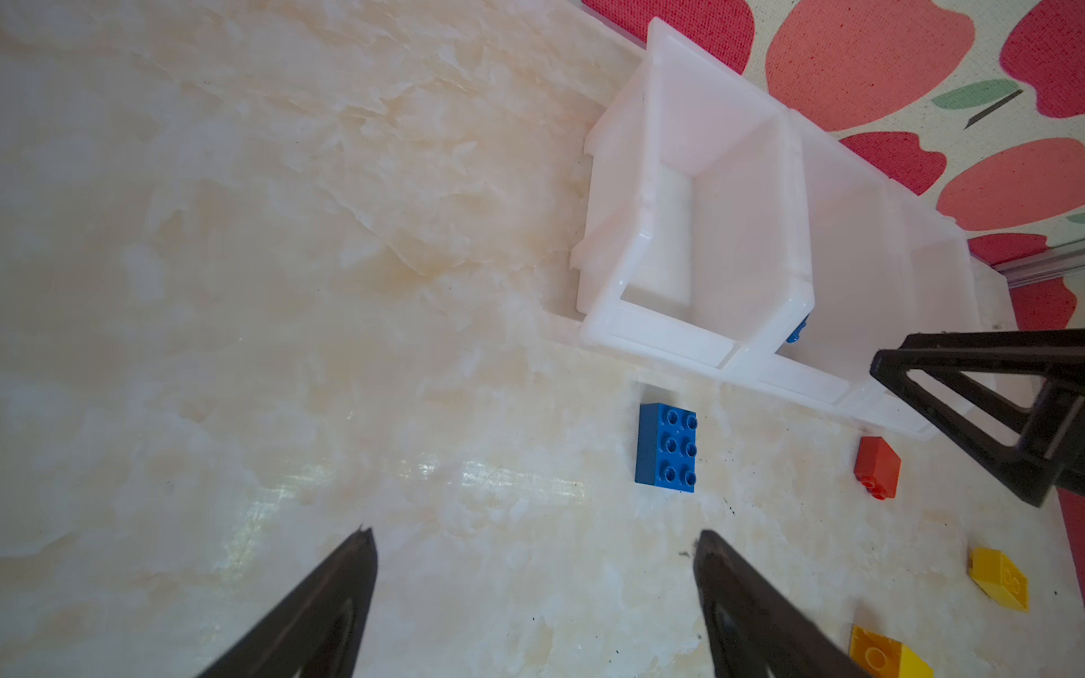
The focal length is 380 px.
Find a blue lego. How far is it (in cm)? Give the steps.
Position in the image: (668, 425)
Opposite edges: (637, 445), (696, 449)
Apparent size = √((696 − 637)² + (449 − 445)²) = 59 px
Physical size ≈ 3.8 cm
Depth = focal length × physical size / apparent size = 380 × 3.8 / 59 = 24.5 cm
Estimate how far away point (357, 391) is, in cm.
19.3
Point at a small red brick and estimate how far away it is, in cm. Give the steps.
Position in the image: (876, 462)
Opposite edges: (855, 464), (899, 471)
Apparent size = √((899 − 855)² + (471 − 464)²) = 45 px
Physical size ≈ 3.9 cm
Depth = focal length × physical size / apparent size = 380 × 3.9 / 45 = 32.9 cm
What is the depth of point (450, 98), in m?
0.253
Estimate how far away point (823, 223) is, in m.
0.341
